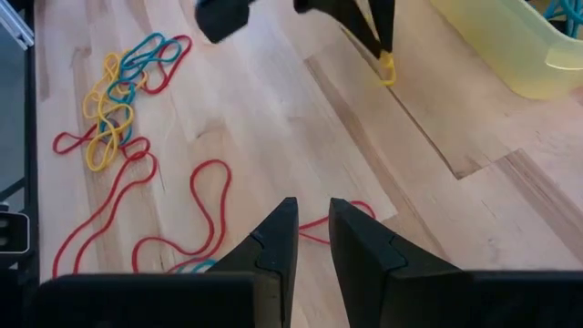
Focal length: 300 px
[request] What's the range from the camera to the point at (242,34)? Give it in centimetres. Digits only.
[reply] 30.3
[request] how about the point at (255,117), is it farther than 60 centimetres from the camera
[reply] no
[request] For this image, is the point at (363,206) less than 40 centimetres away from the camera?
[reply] yes
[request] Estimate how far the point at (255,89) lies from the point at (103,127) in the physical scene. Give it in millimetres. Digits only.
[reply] 181
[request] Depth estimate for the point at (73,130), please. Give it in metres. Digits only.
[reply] 0.340
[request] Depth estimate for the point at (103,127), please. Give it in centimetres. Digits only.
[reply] 32.2
